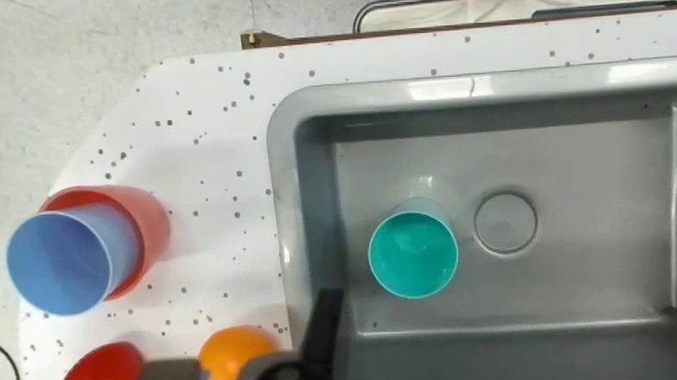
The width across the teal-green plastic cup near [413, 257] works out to 5 centimeters.
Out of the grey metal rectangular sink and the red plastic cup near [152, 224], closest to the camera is the red plastic cup.
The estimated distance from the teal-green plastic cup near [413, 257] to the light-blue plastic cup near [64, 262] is 17 centimeters.
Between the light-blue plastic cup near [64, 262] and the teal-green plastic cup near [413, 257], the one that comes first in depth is the light-blue plastic cup.
